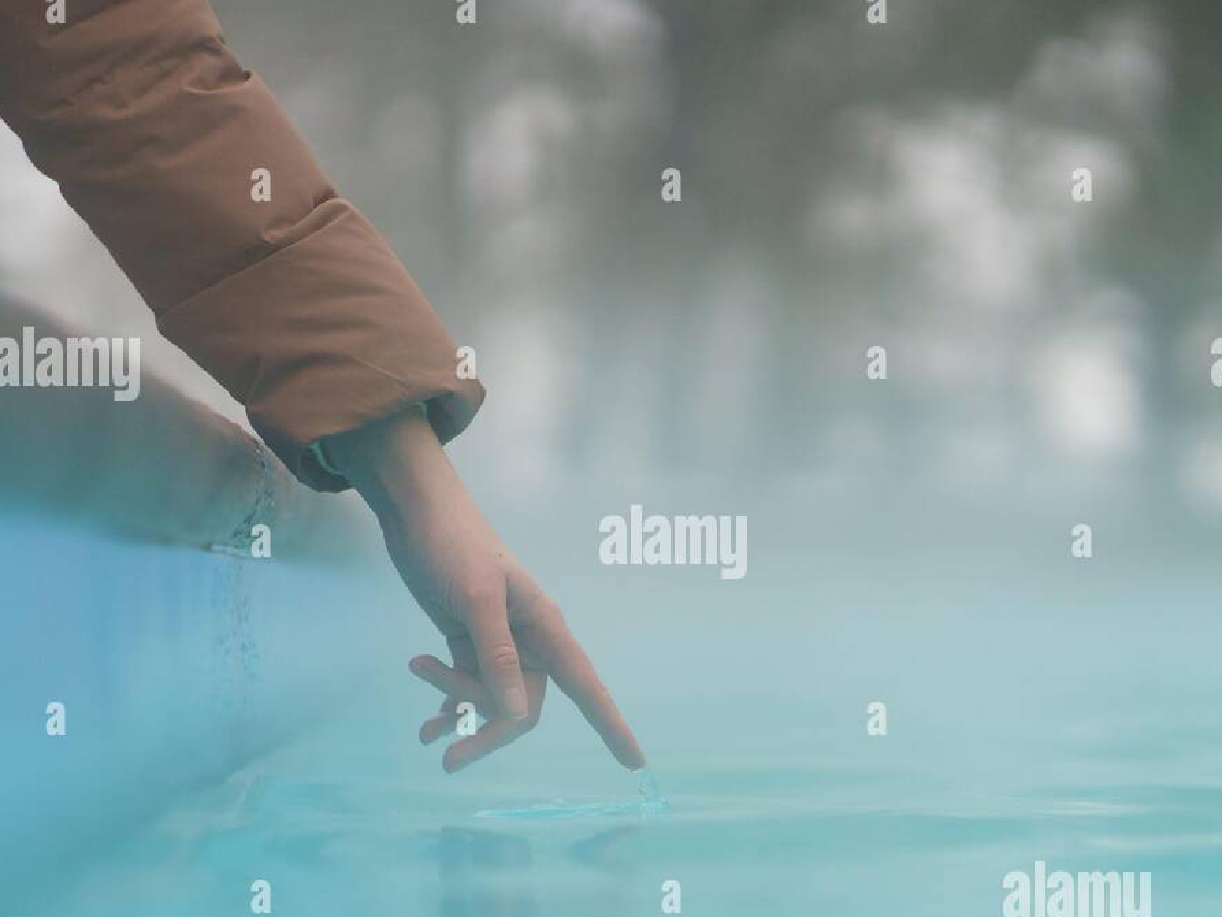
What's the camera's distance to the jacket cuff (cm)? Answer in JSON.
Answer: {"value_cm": 86.6}
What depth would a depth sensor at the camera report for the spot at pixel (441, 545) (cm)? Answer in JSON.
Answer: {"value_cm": 90.5}
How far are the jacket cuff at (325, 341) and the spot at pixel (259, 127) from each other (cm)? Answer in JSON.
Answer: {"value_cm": 8.9}
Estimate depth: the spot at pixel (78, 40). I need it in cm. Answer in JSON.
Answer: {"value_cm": 82.9}
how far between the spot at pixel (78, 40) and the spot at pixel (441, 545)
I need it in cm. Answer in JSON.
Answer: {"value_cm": 24.6}
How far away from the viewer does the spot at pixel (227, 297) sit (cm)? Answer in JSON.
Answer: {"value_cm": 86.2}
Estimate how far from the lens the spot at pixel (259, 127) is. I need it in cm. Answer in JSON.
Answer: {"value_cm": 86.3}
